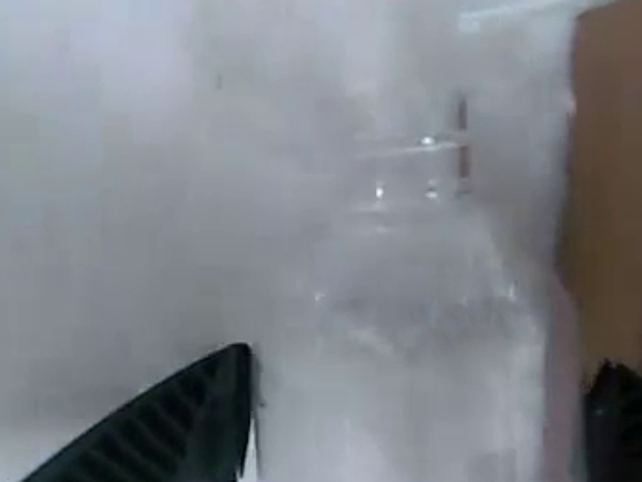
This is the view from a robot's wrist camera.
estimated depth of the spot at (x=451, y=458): 6.2 inches
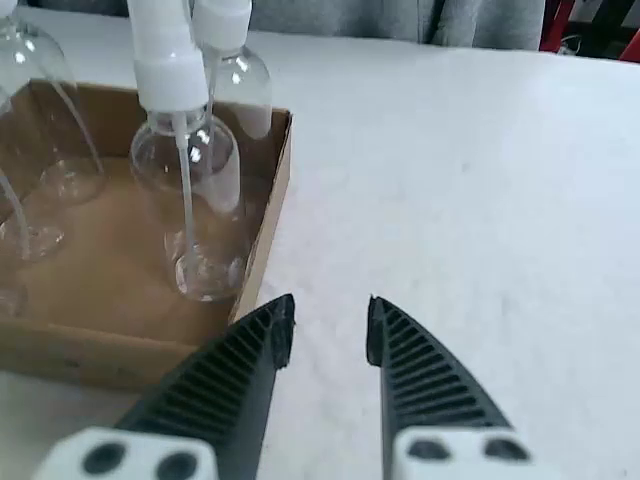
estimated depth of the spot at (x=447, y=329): 9.6 inches
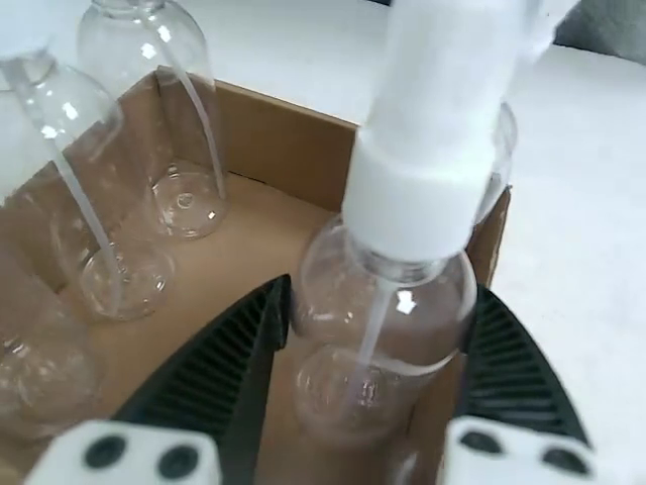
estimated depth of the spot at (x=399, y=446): 6.8 inches
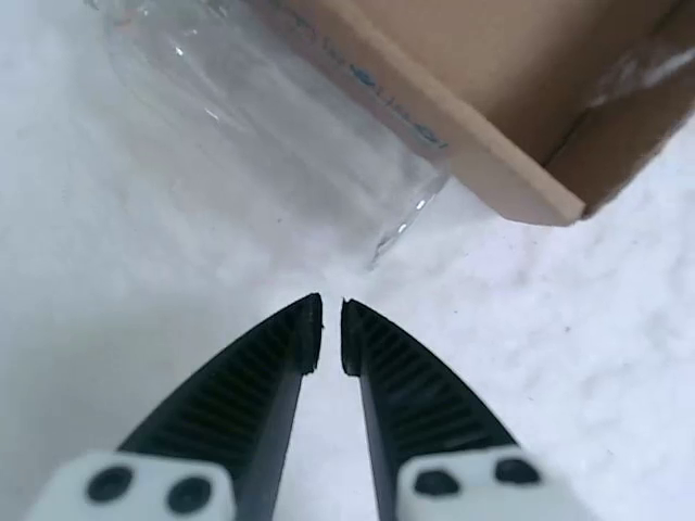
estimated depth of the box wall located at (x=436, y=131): 5.2 inches
